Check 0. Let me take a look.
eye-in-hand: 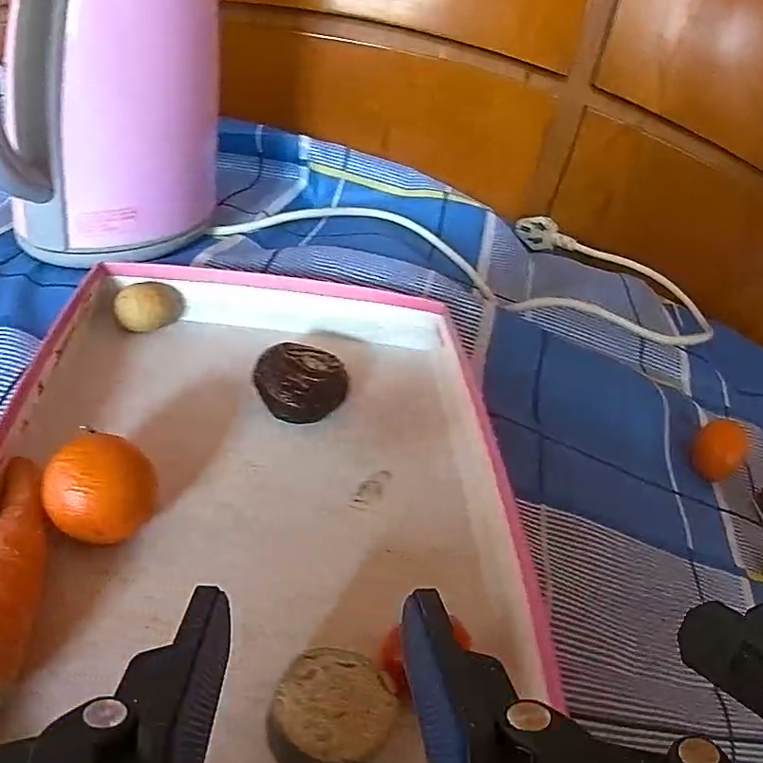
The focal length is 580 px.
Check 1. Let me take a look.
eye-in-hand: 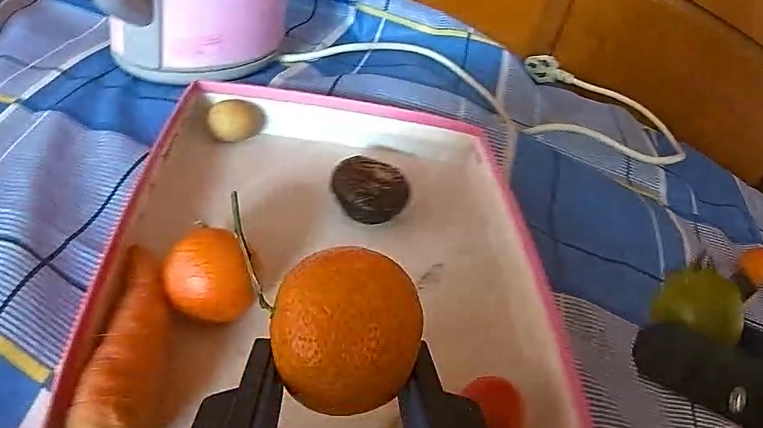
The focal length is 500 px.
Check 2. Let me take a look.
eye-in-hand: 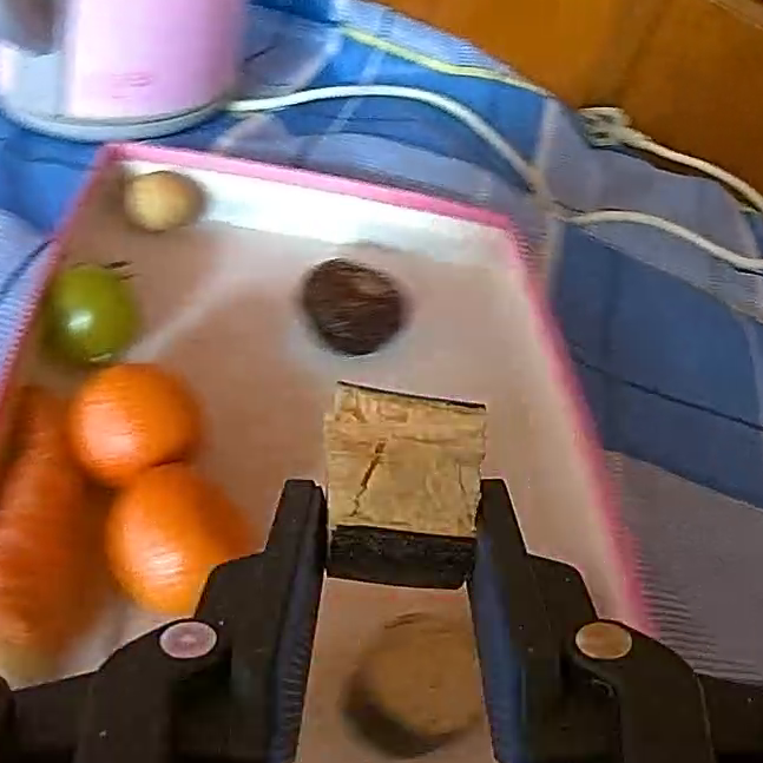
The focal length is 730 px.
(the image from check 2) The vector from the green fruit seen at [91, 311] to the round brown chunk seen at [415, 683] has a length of 0.149m.
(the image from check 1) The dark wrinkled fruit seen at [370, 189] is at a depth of 0.250m.
